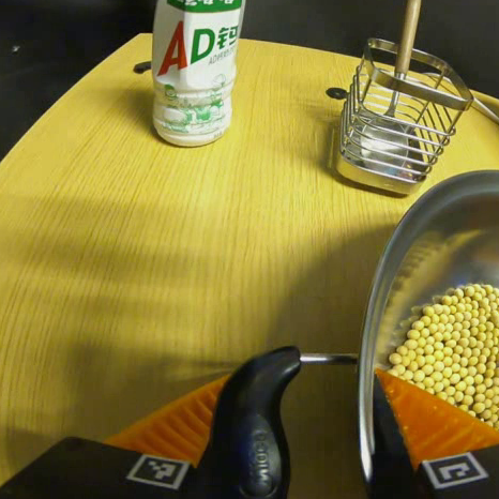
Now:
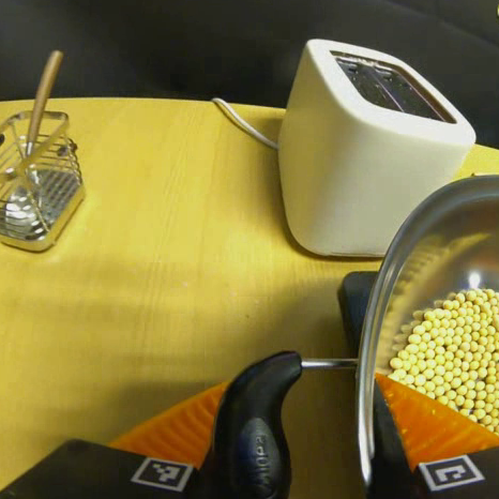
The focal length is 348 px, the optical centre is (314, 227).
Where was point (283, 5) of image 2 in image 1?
[474, 0]
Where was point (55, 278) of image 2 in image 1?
hidden
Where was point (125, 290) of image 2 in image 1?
hidden
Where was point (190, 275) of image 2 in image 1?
out of view
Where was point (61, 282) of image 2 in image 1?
hidden
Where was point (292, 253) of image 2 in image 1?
out of view
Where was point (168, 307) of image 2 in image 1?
out of view
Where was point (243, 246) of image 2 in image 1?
out of view
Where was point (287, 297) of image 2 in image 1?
out of view
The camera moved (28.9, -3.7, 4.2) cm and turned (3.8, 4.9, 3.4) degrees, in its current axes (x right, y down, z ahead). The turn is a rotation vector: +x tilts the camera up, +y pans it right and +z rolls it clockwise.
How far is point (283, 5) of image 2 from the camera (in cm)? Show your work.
Same point in image 1: (474, 0)
Lens distortion: too large to triangulate
Depth: about 46.3 cm
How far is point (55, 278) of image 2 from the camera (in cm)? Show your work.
Same point in image 1: hidden, so can't triangulate
Depth: about 22.9 cm
